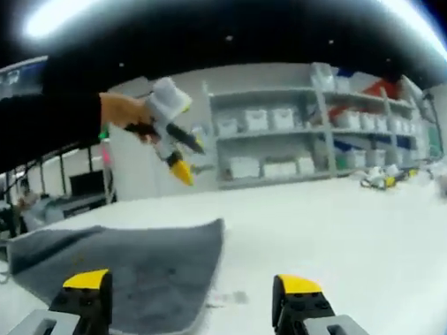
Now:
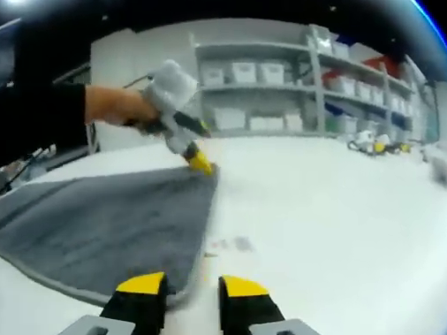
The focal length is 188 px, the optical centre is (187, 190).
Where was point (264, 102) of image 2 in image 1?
[276, 148]
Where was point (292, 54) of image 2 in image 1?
[299, 96]
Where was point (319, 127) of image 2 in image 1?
[330, 167]
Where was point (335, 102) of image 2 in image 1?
[343, 138]
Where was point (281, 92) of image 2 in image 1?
[291, 136]
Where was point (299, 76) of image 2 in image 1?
[308, 118]
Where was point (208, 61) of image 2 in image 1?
[222, 110]
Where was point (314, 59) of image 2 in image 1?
[319, 98]
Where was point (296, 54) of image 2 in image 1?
[303, 96]
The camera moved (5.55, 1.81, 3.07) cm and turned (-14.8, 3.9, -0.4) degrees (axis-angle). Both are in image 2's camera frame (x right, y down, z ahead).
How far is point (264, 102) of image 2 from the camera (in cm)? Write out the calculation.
Same point in image 1: (276, 148)
Lens distortion: too large to triangulate
Depth ≈ 237.6 cm
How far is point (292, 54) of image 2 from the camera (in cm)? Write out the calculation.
Same point in image 1: (299, 96)
Lens distortion: too large to triangulate
Depth ≈ 170.6 cm
